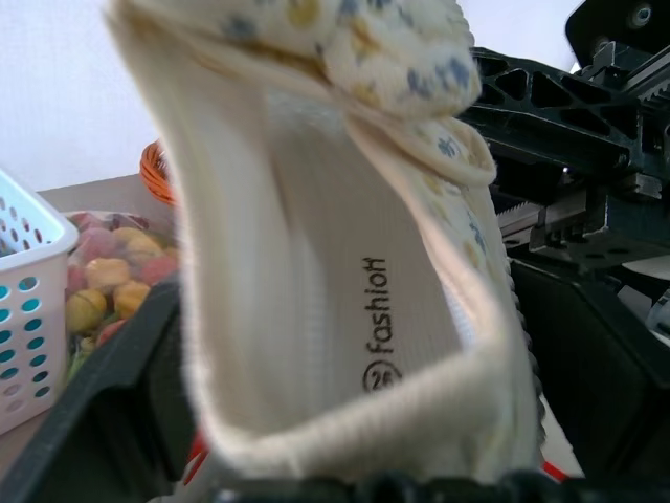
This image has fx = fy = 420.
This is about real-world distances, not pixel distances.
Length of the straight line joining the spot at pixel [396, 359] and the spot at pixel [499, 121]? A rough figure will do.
61mm
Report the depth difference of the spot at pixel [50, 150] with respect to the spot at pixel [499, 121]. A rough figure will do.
513mm
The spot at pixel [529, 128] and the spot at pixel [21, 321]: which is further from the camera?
the spot at pixel [21, 321]
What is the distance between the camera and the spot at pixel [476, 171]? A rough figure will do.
82mm
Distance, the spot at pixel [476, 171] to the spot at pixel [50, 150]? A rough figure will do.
709mm
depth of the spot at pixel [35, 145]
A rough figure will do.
591mm
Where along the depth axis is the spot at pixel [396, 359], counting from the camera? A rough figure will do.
81mm
